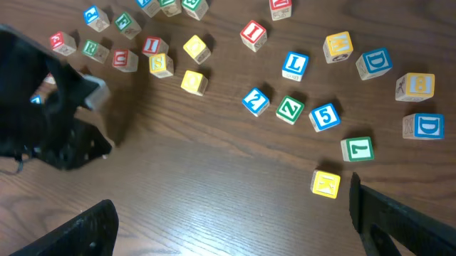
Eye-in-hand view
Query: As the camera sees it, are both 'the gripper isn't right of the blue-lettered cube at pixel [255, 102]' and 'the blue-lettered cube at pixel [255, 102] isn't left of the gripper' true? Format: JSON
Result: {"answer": "yes"}
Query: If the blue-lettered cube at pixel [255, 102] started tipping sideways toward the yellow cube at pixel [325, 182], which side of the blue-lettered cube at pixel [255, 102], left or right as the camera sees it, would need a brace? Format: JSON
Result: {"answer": "right"}
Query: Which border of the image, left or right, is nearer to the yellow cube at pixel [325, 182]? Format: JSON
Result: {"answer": "right"}
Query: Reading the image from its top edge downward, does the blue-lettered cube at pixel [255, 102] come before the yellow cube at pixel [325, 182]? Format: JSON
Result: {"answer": "yes"}
